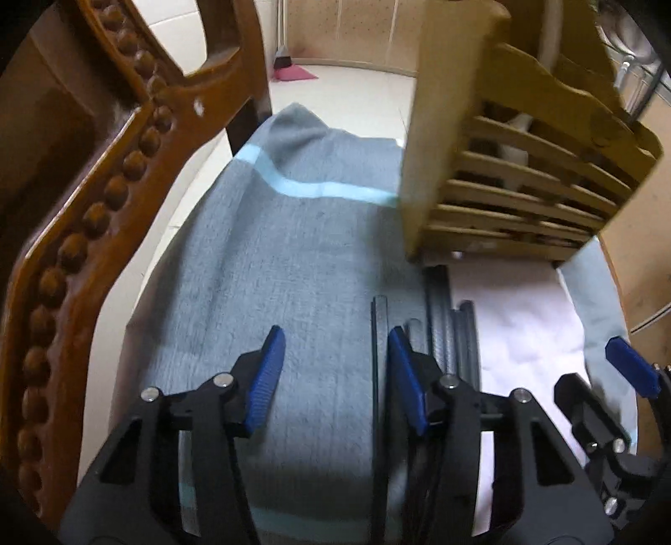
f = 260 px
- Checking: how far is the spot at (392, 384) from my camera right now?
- roughly 11.4 centimeters
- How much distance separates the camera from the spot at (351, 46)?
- roughly 137.7 centimeters
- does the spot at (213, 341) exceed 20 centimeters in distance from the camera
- no
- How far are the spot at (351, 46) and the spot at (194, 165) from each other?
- roughly 152.6 centimeters
